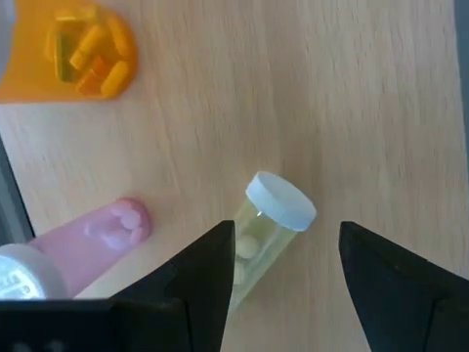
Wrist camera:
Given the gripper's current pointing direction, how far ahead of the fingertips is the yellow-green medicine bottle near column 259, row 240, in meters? Approximately 0.018 m
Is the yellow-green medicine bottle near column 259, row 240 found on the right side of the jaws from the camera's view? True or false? False
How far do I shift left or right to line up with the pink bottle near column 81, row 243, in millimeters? 68 mm to the left
